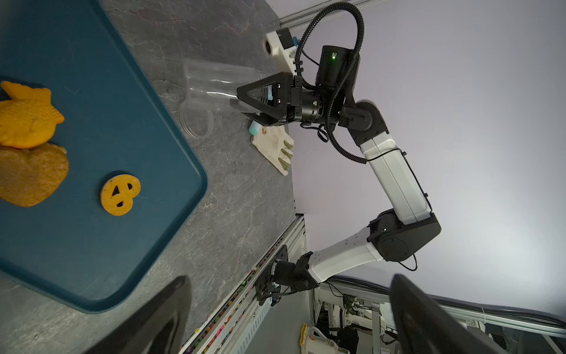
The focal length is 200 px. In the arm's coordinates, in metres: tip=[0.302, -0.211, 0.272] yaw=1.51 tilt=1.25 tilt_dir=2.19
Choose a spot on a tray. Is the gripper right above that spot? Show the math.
Tray: pixel (79, 253)
Spot straight below the gripper: (51, 249)
Offset right in the picture: about 0.023 m
Offset up in the picture: about -0.008 m
Picture right, in the arm's axes = (cos(yaw), sin(yaw)) = (cos(1.51), sin(1.51)) = (0.061, 0.998)
Picture up, in the arm's axes = (-sin(yaw), cos(yaw)) = (-0.998, 0.061)
Move = offset right * picture right + offset up * picture up = 0.023 * (0.061, 0.998) + (-0.008) * (-0.998, 0.061) = (0.009, 0.022) m
Goal = tip + move = (0.302, -0.211) + (0.009, 0.022) = (0.311, -0.189) m
Distance to move = sqrt(0.009^2 + 0.022^2) = 0.024 m
Lined up (within 0.02 m)? 0.024 >= 0.02, so no
